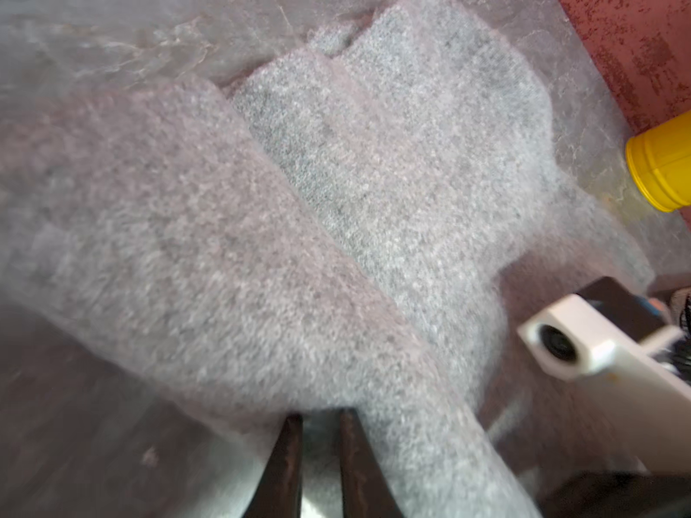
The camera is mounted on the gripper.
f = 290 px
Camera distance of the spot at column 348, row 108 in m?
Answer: 0.166
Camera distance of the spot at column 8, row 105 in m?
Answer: 0.114
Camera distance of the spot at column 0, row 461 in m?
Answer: 0.090
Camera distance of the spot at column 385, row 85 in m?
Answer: 0.185
